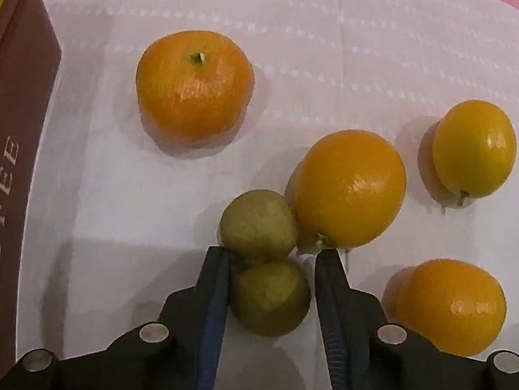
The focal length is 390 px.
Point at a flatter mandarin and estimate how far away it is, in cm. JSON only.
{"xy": [193, 86], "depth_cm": 11.5}
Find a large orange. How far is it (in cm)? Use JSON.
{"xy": [349, 188], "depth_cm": 11.0}
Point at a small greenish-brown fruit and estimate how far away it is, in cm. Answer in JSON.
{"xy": [271, 298], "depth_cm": 10.5}
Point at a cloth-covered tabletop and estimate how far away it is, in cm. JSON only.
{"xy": [396, 32], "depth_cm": 18.0}
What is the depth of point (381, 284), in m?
0.13
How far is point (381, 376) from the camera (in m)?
0.07
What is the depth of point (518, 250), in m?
0.15
